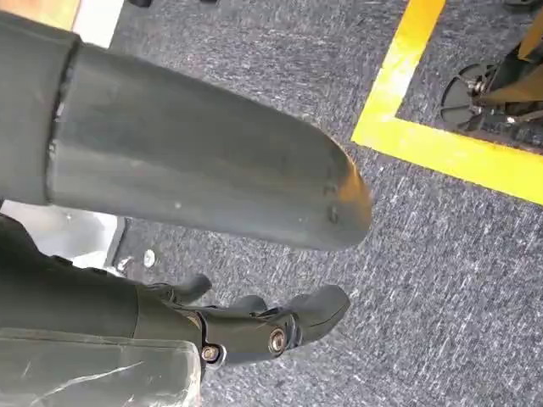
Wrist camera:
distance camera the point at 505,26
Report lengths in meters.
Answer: ~0.532 m
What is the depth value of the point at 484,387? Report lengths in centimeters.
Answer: ~50.9 cm
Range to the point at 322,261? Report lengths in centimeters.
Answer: ~67.7 cm
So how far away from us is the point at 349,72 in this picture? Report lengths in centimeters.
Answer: ~67.6 cm
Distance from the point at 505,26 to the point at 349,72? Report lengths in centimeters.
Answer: ~23.5 cm
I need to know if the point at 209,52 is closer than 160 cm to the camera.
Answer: yes
